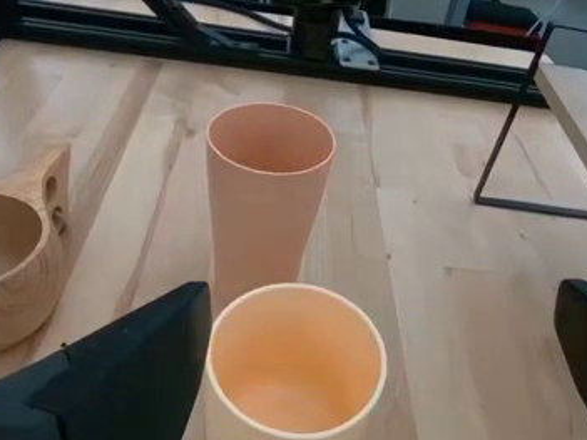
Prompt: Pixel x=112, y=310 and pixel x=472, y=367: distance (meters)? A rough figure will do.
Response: about 0.25 m

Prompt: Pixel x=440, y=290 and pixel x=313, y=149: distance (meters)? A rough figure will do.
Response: about 0.16 m

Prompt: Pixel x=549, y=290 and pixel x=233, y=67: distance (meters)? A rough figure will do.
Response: about 0.44 m

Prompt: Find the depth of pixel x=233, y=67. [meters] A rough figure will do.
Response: about 0.66 m

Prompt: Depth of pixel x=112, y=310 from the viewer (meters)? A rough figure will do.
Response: about 0.37 m

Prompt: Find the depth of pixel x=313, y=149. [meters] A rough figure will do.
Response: about 0.34 m

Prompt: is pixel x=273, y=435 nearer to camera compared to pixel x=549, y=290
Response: yes

